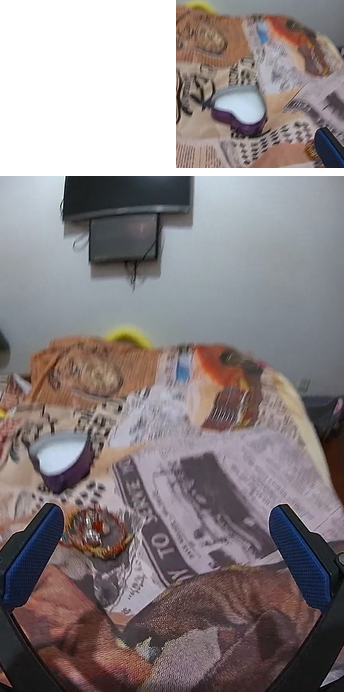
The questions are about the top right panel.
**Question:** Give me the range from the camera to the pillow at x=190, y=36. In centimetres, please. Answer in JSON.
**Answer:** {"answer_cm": 55.5}

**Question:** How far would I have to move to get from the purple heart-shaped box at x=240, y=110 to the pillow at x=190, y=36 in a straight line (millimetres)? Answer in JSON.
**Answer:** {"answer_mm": 368}

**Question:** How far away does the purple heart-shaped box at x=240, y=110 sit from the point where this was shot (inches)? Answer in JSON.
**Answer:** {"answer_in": 11.6}

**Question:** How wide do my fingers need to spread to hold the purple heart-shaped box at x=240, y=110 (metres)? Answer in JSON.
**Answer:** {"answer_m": 0.094}

